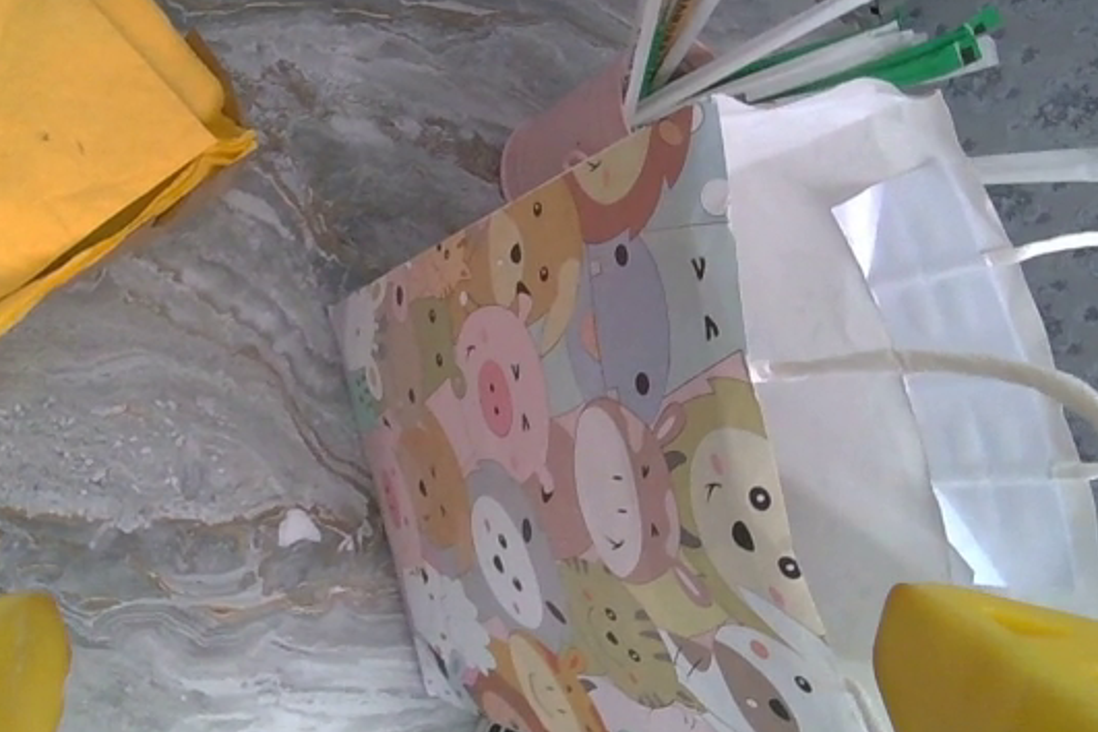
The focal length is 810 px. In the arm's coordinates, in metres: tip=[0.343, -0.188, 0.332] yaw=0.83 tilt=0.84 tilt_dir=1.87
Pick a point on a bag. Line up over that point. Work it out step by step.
Bag: at (611, 474)
Spot straight below the gripper: (124, 562)
Offset right in the image ≈ 0.105 m
Offset up in the image ≈ 0.029 m
Image right, in the arm's axes = (cos(yaw), sin(yaw)) = (cos(0.83), sin(0.83)) = (0.675, 0.738)
Image up, in the arm's axes = (-sin(yaw), cos(yaw)) = (-0.738, 0.675)
Move = offset right · image right + offset up · image up = 0.105 · (0.675, 0.738) + 0.029 · (-0.738, 0.675) = (0.049, 0.097) m
New position = tip + move = (0.343, -0.188) + (0.049, 0.097) = (0.392, -0.091) m
Distance to move = √(0.049² + 0.097²) = 0.109 m
Lined up before the move (within 0.02 m)? 0.109 ≥ 0.02, so no
